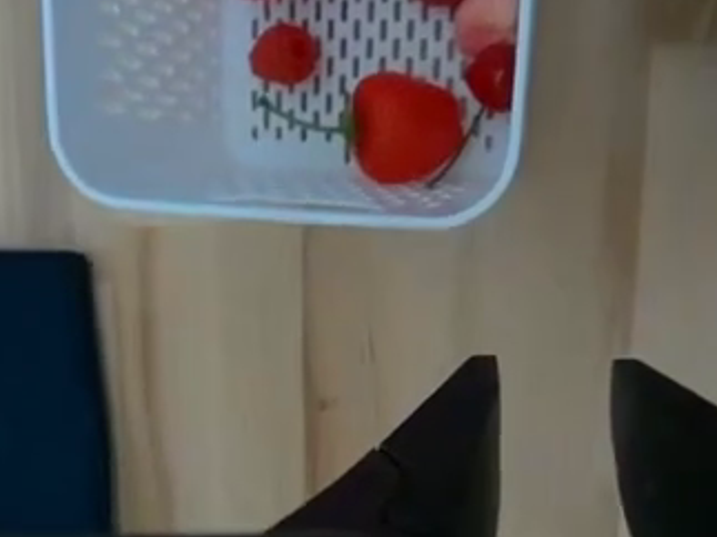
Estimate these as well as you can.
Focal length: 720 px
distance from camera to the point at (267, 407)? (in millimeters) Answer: 344
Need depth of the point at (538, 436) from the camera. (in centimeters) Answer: 30.3
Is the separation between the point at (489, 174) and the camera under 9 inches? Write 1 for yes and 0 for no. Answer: 0
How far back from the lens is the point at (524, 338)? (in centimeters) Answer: 30.0
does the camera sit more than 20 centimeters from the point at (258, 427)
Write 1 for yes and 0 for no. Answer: 1
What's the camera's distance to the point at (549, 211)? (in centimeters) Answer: 28.9
